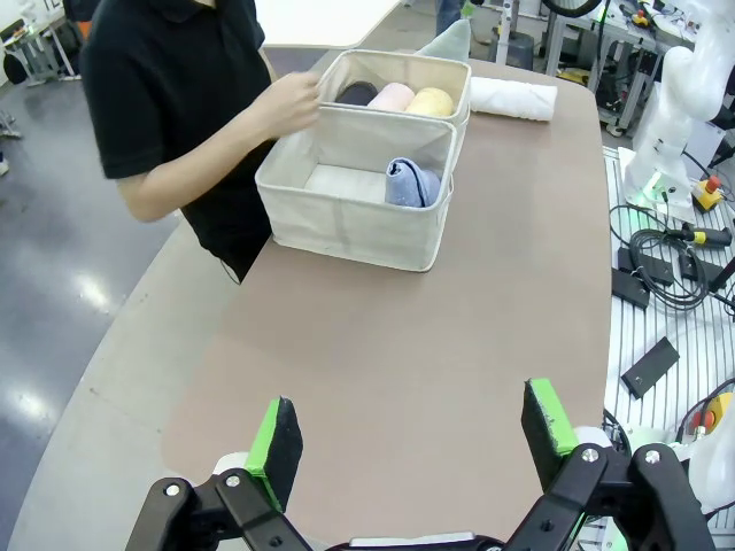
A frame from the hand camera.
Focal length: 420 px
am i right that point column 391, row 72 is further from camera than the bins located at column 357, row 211 yes
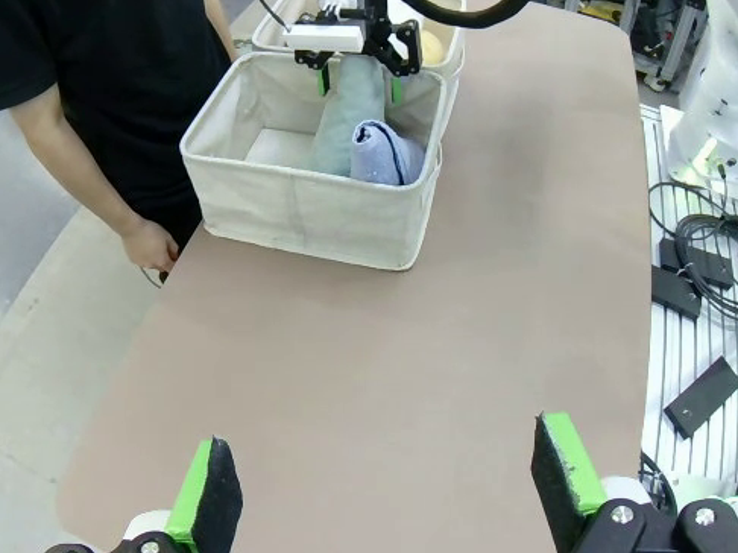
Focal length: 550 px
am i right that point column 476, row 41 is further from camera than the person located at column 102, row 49 yes
